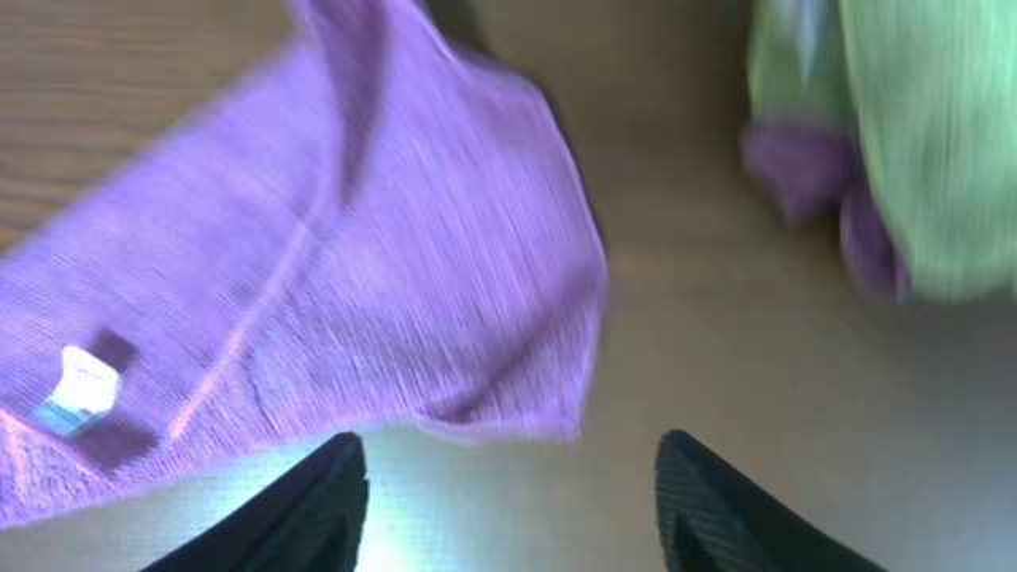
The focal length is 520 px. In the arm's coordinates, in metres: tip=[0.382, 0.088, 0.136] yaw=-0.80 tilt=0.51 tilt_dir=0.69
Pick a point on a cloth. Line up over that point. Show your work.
Cloth: at (329, 267)
Spot straight below the gripper: (490, 383)
Error right in the image ≈ -0.076 m
Error up in the image ≈ 0.054 m
Image right, in the arm's axes = (cos(yaw), sin(yaw)) = (cos(-0.80), sin(-0.80)) = (0.697, -0.717)
Image up, in the arm's axes = (-sin(yaw), cos(yaw)) = (0.717, 0.697)
Move = error right × image right + error up × image up = -0.076 × (0.697, -0.717) + 0.054 × (0.717, 0.697) = (-0.014, 0.092) m
Goal = tip + move = (0.382, 0.088) + (-0.014, 0.092) = (0.368, 0.180) m
Distance to move = √((-0.014)² + 0.092²) = 0.093 m
Lined up already (within 0.02 m)? 0.093 ≥ 0.02, so no
